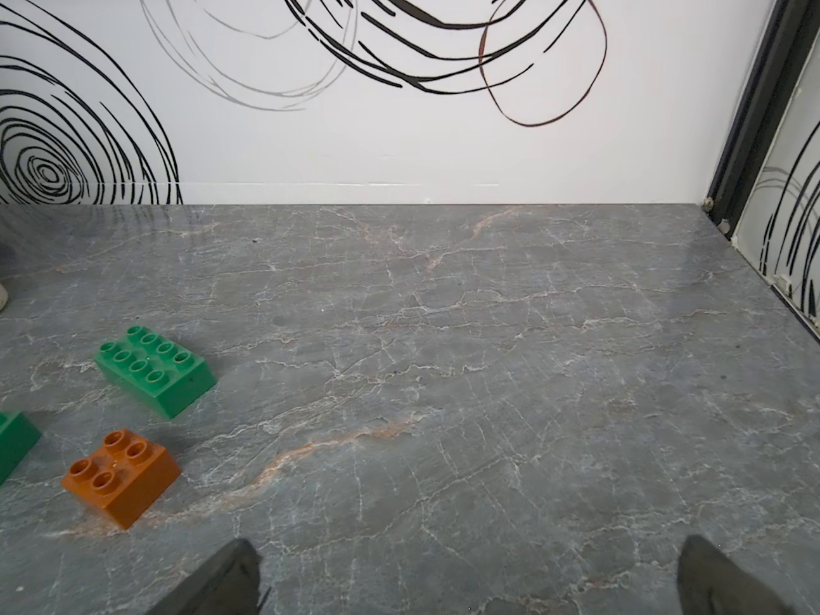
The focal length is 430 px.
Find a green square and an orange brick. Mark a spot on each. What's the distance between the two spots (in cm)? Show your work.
Green square: at (144, 362), depth: about 24.7 cm
Orange brick: at (119, 481), depth: about 19.6 cm
Difference in the image plane: about 5.3 cm
Depth difference = 24.7 - 19.6 = 5.1 cm
Distance = sqrt(difference in the image plane^2 + depth difference^2) = sqrt(5.3^2 + 5.1^2) = 7.4 cm
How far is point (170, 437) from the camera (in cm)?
23.8
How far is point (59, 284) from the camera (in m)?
0.347
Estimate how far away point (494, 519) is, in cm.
20.4
